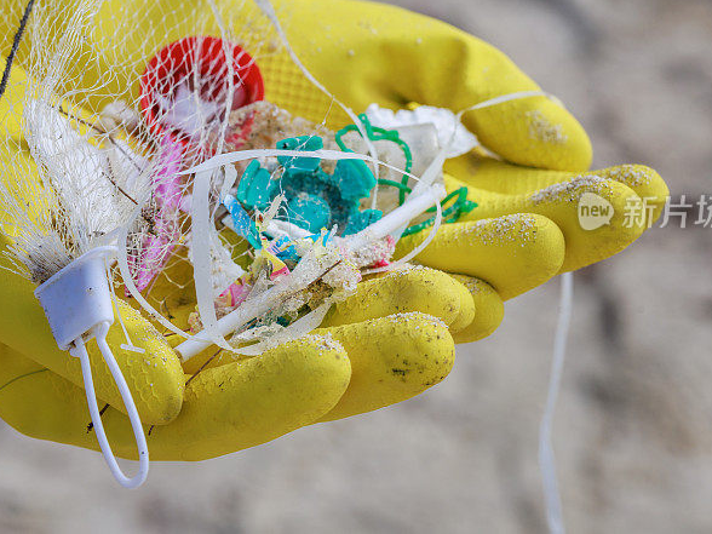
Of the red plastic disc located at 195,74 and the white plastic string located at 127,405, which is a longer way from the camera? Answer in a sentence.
Of the red plastic disc located at 195,74 and the white plastic string located at 127,405, the one farther from the camera is the red plastic disc.
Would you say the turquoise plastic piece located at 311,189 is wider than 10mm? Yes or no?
yes
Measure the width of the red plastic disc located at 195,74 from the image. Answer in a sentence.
The red plastic disc located at 195,74 measures 34mm across.
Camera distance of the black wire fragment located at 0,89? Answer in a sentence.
The depth at the black wire fragment located at 0,89 is 359mm.
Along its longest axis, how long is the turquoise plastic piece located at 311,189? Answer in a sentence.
The real-world length of the turquoise plastic piece located at 311,189 comes to approximately 46mm.
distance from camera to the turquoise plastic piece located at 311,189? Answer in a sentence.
Measured from the camera, the turquoise plastic piece located at 311,189 is 386mm away.
